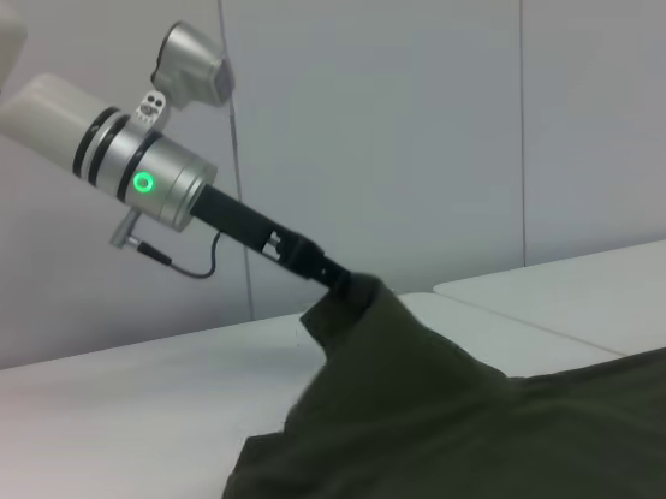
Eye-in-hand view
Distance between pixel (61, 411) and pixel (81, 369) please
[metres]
0.106 metres
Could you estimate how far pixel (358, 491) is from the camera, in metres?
0.417 metres
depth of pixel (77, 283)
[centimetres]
78.2 centimetres
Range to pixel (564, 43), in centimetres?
98.0 centimetres
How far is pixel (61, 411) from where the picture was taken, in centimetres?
59.0 centimetres
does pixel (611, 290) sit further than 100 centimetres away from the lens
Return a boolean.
false
